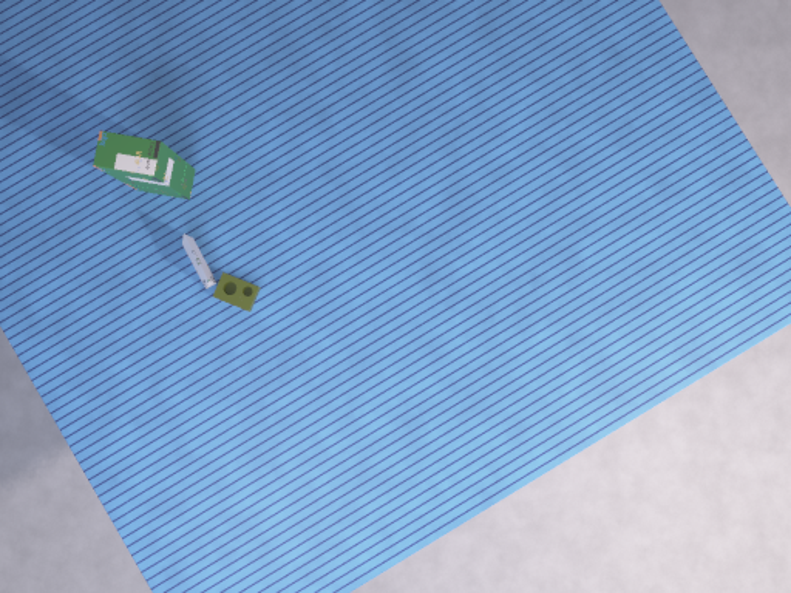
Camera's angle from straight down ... 3°
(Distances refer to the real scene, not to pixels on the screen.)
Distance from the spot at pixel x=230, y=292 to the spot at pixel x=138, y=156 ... 0.265m
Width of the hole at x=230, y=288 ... 0.021m
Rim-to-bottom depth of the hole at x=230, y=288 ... 0.014m
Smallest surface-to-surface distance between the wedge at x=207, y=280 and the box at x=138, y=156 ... 0.062m
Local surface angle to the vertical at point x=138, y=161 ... 90°
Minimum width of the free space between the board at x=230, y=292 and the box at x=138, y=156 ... 0.132m
